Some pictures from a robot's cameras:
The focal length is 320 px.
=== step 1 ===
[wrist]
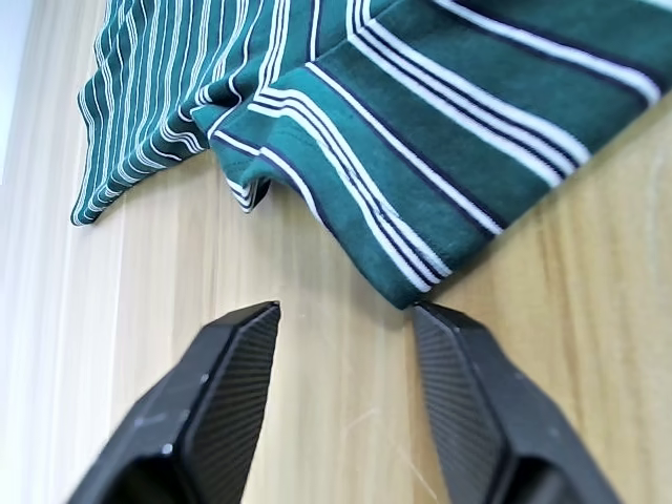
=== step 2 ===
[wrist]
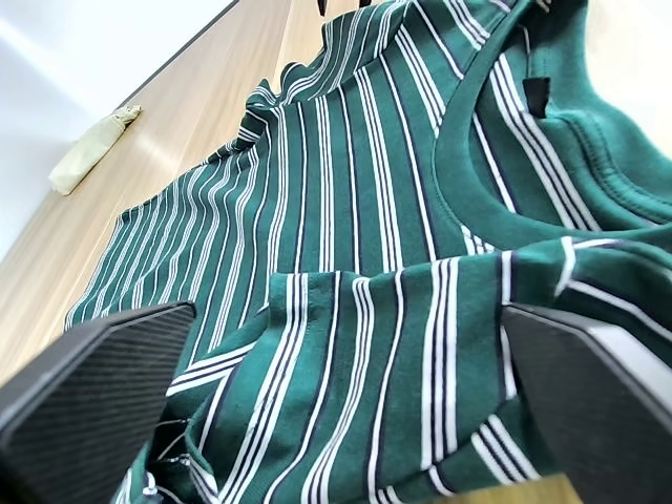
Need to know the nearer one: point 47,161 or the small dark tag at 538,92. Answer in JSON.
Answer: {"estimate": "small dark tag at 538,92"}
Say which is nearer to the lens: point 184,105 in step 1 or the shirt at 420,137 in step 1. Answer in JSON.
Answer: {"estimate": "shirt at 420,137 in step 1"}
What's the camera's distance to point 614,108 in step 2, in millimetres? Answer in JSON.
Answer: {"estimate_mm": 125}
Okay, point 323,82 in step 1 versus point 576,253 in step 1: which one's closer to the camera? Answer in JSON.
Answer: {"estimate": "point 576,253 in step 1"}
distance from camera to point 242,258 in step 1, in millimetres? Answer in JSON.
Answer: {"estimate_mm": 151}
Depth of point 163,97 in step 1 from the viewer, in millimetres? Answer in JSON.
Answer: {"estimate_mm": 200}
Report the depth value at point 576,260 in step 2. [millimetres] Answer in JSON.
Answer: {"estimate_mm": 93}
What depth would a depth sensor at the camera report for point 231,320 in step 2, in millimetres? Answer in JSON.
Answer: {"estimate_mm": 190}
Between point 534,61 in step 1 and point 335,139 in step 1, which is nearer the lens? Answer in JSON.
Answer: {"estimate": "point 534,61 in step 1"}
